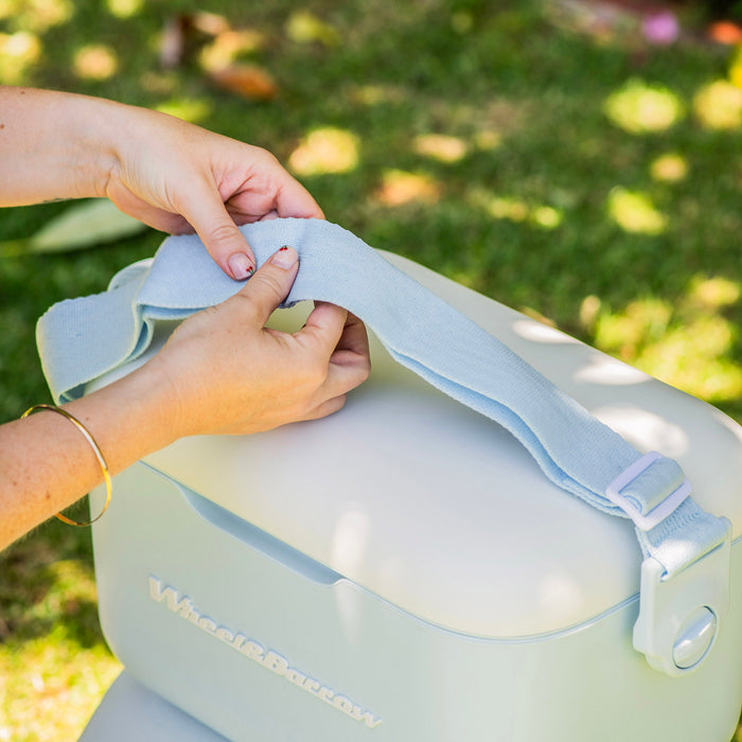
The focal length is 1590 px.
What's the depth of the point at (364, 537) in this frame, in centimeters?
It's about 80.7 cm away.

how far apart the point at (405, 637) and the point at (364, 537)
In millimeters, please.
Close to 54 mm.

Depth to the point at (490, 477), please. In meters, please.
Its depth is about 0.824 m.

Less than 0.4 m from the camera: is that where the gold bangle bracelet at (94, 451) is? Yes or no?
no

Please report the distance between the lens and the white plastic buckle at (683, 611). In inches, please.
I'd say 31.6 in.

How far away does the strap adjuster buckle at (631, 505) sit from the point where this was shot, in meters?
Maybe 0.795 m.

